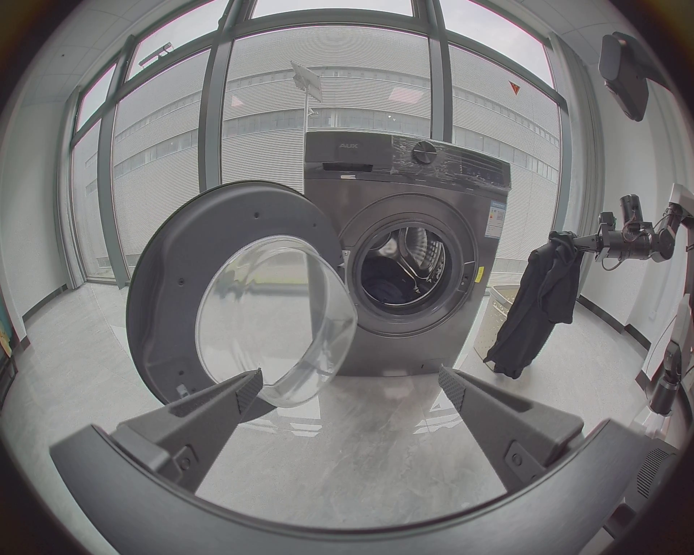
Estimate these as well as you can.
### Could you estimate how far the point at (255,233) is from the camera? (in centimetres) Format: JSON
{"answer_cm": 24.0}

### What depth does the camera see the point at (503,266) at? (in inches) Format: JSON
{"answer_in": 53.8}

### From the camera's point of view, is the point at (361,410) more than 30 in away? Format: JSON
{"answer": false}

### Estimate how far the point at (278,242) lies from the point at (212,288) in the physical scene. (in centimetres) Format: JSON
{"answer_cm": 12.1}

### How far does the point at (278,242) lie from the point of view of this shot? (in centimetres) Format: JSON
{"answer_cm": 28.2}

